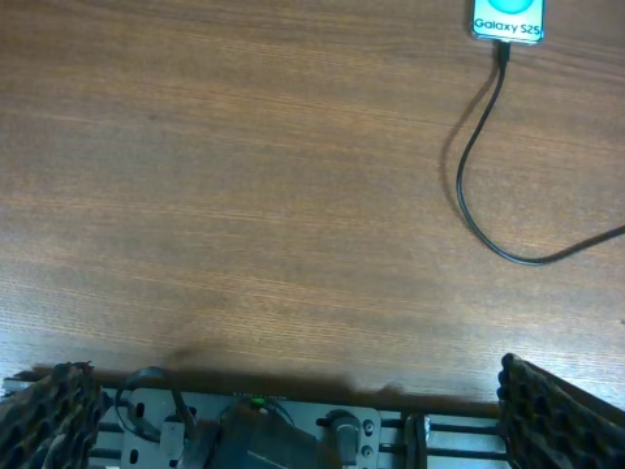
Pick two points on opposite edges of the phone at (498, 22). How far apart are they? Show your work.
Actual span ≈ 6.9 cm
Endpoints: (473, 22), (543, 22)
Span in pixels = 543 - 473 = 70 px
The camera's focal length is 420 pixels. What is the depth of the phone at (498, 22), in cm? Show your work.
Distance = focal length · actual span / span in pixels = 420 · 6.9 / 70 = 41.4 cm
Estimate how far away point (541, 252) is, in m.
0.39
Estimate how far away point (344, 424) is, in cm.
34.2
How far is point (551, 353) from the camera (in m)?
0.38
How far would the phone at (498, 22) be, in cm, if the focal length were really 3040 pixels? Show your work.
Distance = focal length · actual span / span in pixels = 3040 · 6.9 / 70 = 299.7 cm
